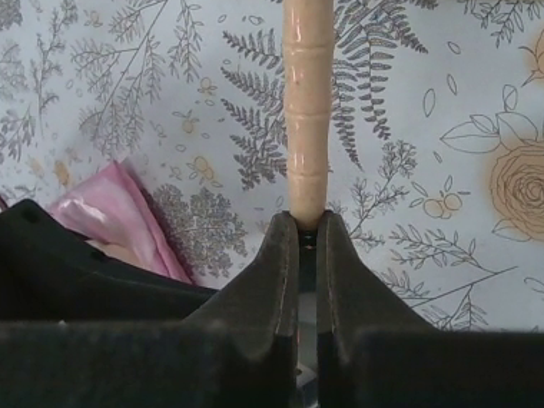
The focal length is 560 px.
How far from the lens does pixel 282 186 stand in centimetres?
30.8

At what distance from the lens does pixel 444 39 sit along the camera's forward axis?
0.719 ft

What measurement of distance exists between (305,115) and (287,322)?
0.186ft

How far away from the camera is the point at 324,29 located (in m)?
0.117

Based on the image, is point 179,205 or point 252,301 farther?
point 179,205

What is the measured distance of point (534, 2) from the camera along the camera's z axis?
0.192 metres

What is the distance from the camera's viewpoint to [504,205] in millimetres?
231

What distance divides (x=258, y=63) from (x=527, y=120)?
137 millimetres

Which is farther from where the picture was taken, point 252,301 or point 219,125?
point 219,125

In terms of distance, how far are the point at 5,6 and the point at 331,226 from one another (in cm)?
38.6

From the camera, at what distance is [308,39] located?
0.117 meters

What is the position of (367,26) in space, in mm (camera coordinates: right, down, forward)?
(42, -78, 239)

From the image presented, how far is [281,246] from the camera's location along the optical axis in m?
0.119

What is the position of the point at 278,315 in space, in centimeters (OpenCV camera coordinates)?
(0.1, 1.6, 8.5)

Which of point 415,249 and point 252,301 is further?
point 415,249

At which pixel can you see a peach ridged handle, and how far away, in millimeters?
[309,65], 120 millimeters

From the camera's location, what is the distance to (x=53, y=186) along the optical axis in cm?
47.1

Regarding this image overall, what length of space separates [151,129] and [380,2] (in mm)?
184
